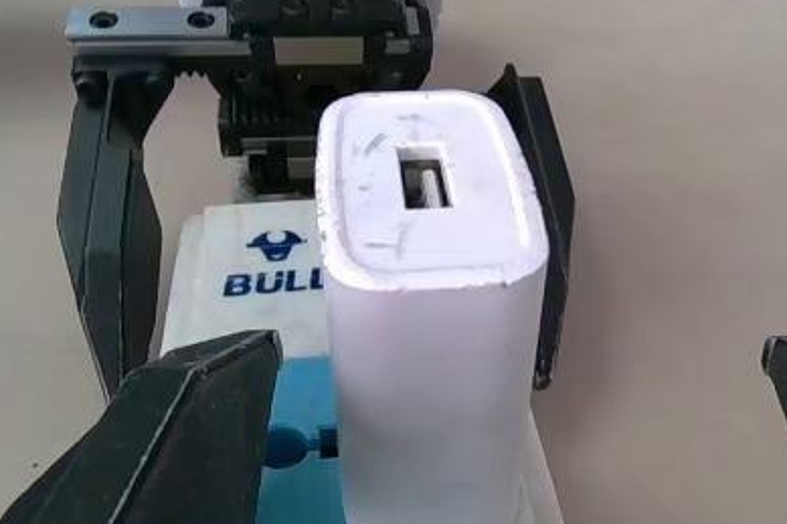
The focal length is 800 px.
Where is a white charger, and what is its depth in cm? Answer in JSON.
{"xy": [429, 340], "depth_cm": 9.0}
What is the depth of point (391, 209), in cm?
9.7
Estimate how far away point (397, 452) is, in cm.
9.5
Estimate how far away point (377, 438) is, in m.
0.093
